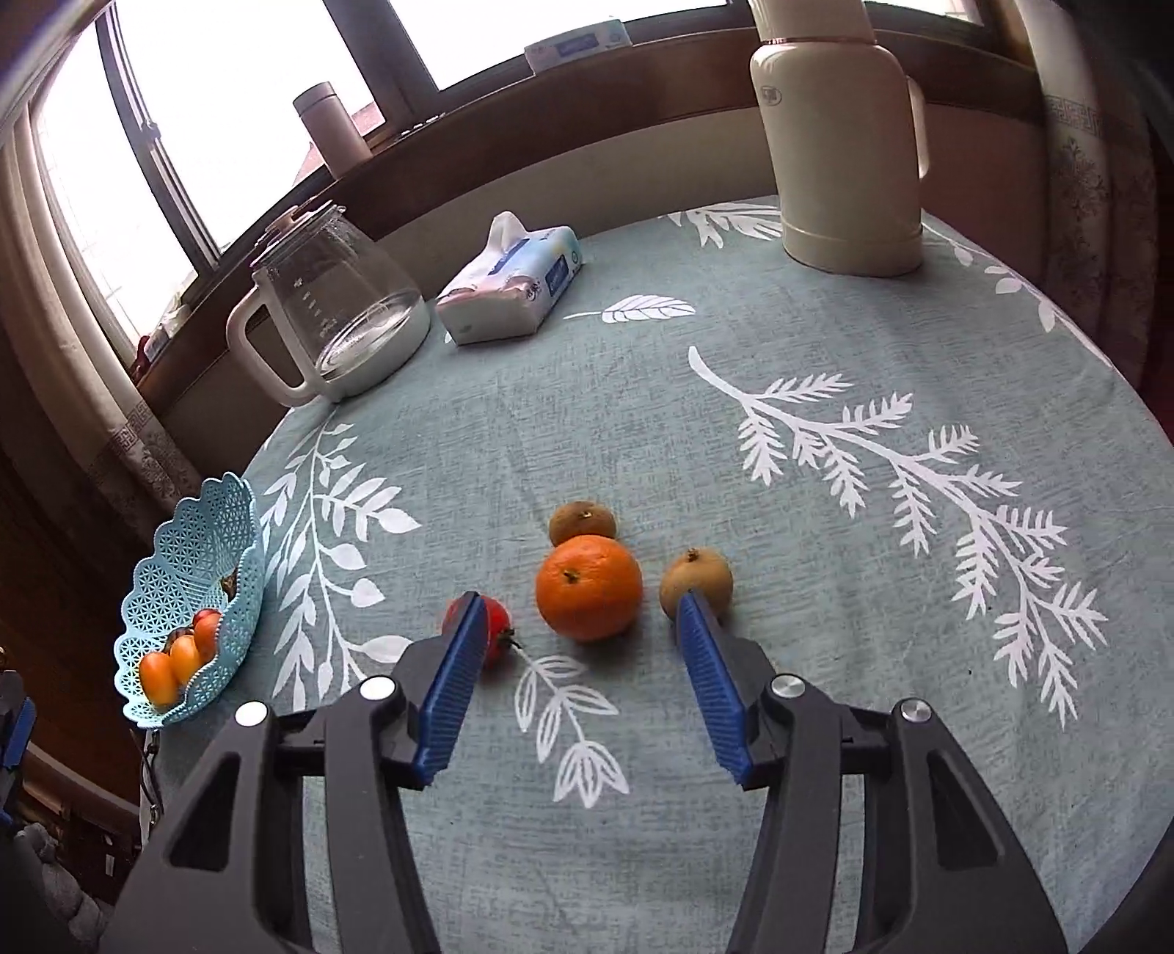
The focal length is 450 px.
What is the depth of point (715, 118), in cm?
40.4
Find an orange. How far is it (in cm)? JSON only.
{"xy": [588, 588], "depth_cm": 15.3}
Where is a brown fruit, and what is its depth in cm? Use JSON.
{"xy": [698, 568], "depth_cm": 15.2}
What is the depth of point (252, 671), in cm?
22.2
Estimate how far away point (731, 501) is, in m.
0.188
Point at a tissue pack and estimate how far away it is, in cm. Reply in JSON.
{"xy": [511, 286], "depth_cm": 33.2}
